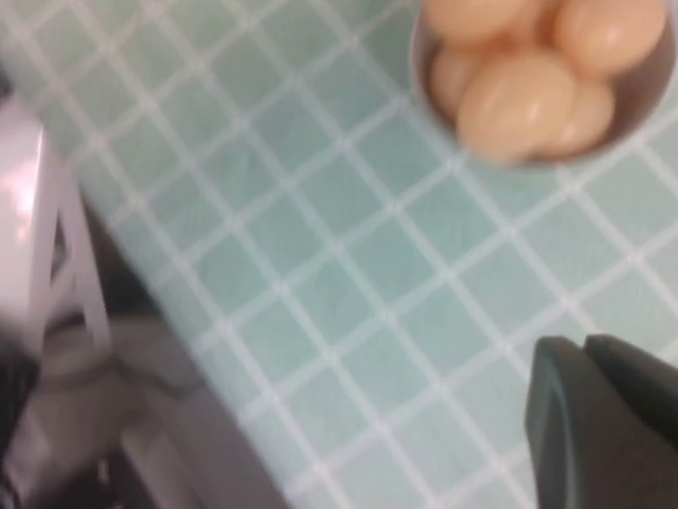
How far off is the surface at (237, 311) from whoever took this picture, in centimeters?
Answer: Depth: 36.0 centimeters.
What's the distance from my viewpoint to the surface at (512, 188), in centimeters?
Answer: Roughly 34.0 centimeters from the viewpoint.
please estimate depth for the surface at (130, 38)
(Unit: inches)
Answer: Its depth is about 15.5 inches.
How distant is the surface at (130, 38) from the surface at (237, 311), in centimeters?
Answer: About 18.1 centimeters apart.
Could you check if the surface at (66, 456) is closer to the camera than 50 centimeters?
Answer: Yes.
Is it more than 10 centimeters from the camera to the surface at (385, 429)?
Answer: Yes.
